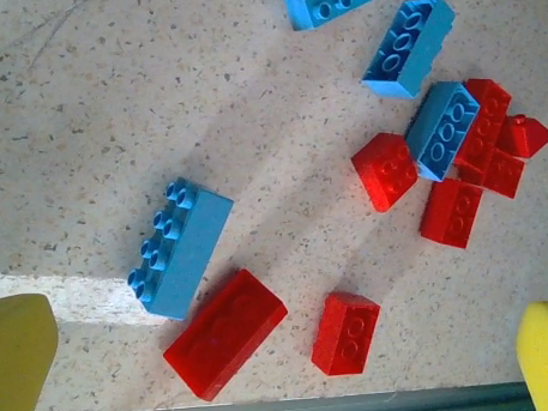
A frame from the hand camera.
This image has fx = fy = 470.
> Rotate the picture 90 degrees anticlockwise: which edge, top or bottom, is the long blue brick near (x=402, y=62) now closer to?
top
> In a horizontally flipped copy of this photo, is the red lego near (x=242, y=314) to the right or left of the long blue brick near (x=402, y=62)?
right
